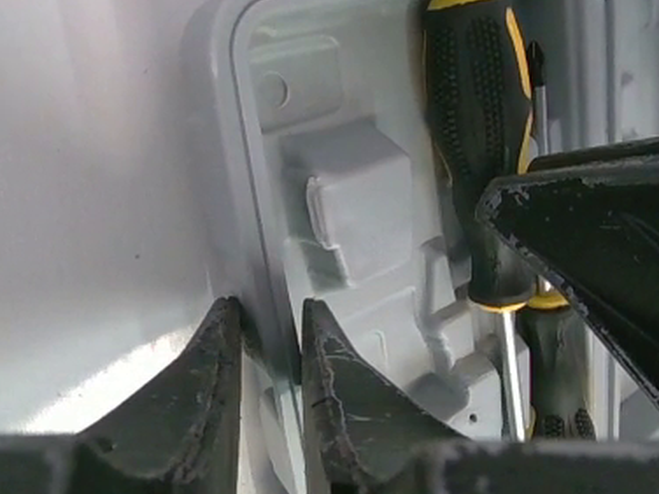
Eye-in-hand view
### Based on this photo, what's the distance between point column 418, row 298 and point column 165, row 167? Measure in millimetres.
81

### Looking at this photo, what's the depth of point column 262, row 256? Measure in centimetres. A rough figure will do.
14

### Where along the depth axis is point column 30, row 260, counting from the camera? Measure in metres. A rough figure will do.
0.13

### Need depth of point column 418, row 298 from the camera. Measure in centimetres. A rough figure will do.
19

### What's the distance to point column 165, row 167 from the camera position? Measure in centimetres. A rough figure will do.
14

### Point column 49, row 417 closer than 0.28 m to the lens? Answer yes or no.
Yes.

